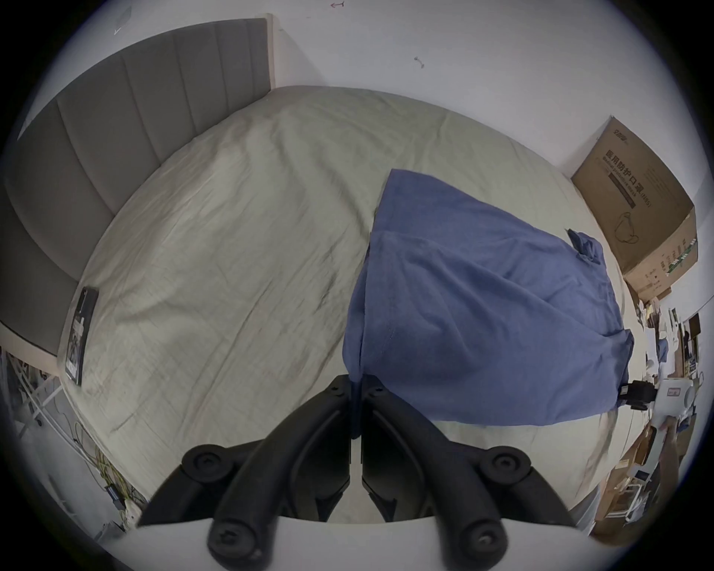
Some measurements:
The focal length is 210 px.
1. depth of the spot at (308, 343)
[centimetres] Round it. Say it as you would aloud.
seventeen centimetres
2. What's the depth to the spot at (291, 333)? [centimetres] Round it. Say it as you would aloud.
seventeen centimetres
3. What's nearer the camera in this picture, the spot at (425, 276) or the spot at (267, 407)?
the spot at (267, 407)
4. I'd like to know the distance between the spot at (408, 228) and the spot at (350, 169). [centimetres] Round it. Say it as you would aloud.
fourteen centimetres
